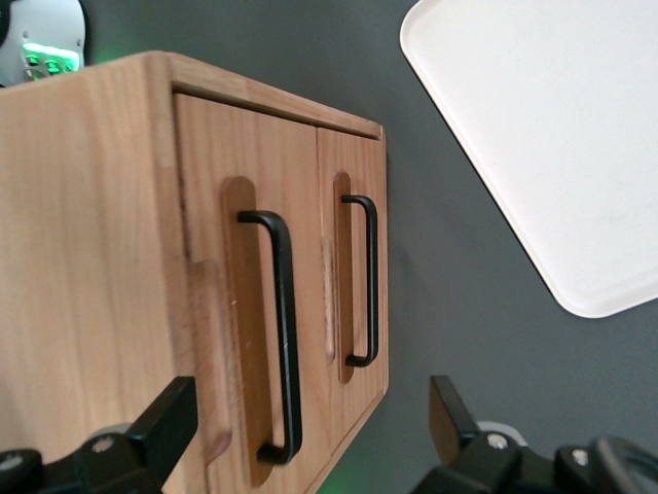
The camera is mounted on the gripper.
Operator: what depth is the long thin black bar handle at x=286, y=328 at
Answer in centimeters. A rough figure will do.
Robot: 24
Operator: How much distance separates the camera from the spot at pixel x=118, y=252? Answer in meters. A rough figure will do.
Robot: 0.21
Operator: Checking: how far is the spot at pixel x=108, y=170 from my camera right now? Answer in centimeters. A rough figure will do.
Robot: 21
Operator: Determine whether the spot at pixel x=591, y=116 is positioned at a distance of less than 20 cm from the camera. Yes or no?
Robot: no
